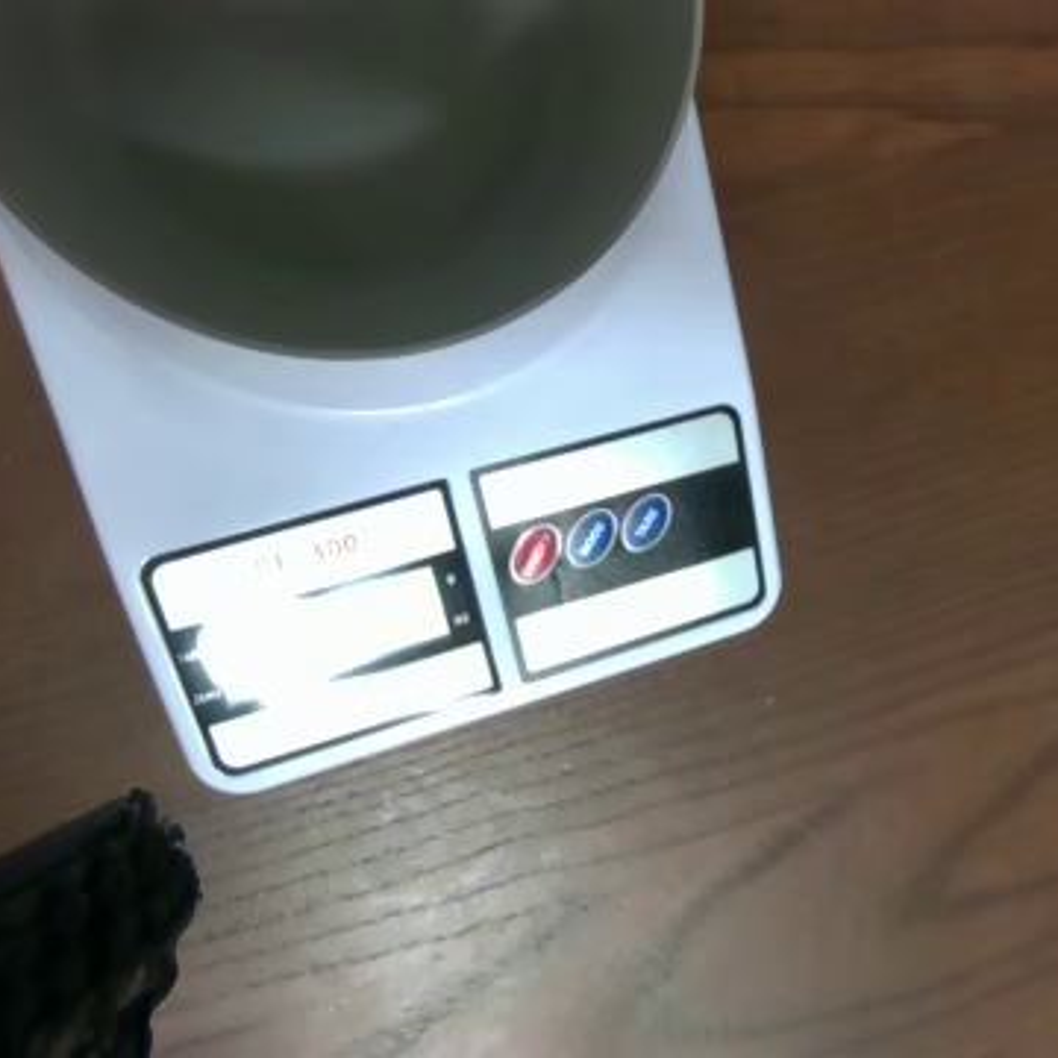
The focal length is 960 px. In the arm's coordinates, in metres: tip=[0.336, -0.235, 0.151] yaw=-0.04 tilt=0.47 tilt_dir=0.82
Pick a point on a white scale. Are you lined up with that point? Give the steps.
White scale: at (430, 533)
Going straight down, the gripper lands at: (450, 612)
Error right in the image ~ -0.005 m
Error up in the image ~ 0.020 m
Image right, in the arm's axes = (cos(yaw), sin(yaw)) = (cos(-0.04), sin(-0.04)) = (0.999, -0.040)
Image up, in the arm's axes = (-sin(yaw), cos(yaw)) = (0.040, 0.999)
Move = error right * image right + error up * image up = -0.005 * (0.999, -0.040) + 0.020 * (0.040, 0.999) = (-0.004, 0.020) m
Goal = tip + move = (0.336, -0.235) + (-0.004, 0.020) = (0.332, -0.215) m
Distance to move = sqrt((-0.004)**2 + 0.020**2) = 0.02040 m
Lined up (within 0.02 m)? 0.02040 >= 0.02, so no
